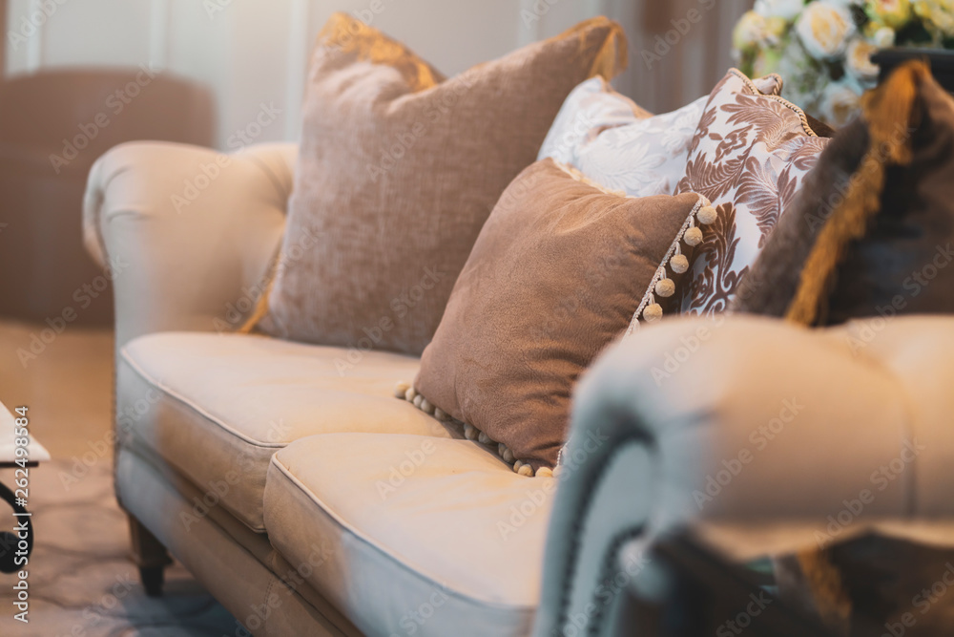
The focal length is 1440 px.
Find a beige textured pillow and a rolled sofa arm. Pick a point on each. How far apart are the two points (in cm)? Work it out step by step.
Beige textured pillow: pixel (410, 177), depth: about 223.0 cm
Rolled sofa arm: pixel (186, 232), depth: about 238.2 cm
Difference in the image plane: about 38.6 cm
Depth difference = 238.2 - 223.0 = 15.2 cm
Straight-line distance = sqrt(difference in the image plane^2 + depth difference^2) = sqrt(38.6^2 + 15.2^2) = 41.5 cm
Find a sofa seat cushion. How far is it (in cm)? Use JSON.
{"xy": [251, 404], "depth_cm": 189.8}
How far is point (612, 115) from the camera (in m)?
2.061
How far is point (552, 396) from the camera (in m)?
1.680
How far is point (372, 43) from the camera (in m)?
2.448
